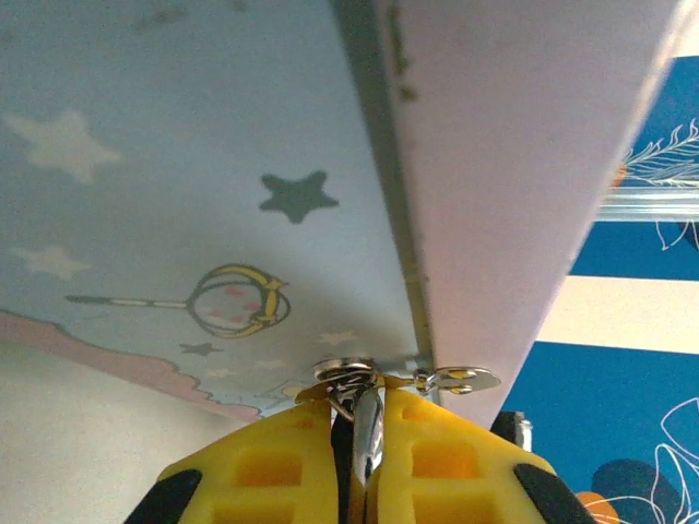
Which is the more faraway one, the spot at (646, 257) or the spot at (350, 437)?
The spot at (646, 257).
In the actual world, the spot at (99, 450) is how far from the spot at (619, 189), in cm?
73.5 cm.
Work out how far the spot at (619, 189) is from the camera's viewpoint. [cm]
64.7 cm.
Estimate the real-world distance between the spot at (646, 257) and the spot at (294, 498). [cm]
78.1 cm.
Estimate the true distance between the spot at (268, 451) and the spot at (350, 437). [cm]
1.5 cm.
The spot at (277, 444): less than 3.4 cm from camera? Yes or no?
No.
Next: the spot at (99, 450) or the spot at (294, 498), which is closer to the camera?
The spot at (294, 498).
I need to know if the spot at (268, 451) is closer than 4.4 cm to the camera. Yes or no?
No.
